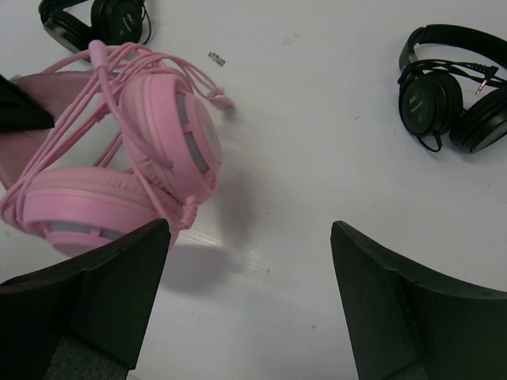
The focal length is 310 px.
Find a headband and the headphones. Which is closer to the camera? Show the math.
Headband: pixel (467, 39), depth ≈ 38.7 cm
Headphones: pixel (80, 207), depth ≈ 19.3 cm
Comparison: 19.3 < 38.7
Answer: headphones
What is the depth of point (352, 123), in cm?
37.5
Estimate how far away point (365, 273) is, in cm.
10.0
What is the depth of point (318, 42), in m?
0.42
